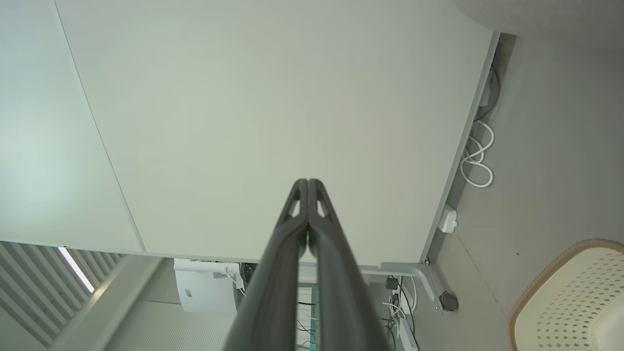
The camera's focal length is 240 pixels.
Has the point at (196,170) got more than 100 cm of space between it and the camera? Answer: no
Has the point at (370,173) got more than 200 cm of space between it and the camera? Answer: no
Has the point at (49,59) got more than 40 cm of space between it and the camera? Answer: yes
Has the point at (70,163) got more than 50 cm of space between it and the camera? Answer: yes
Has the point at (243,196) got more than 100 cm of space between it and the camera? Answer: no
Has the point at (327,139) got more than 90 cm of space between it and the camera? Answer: no
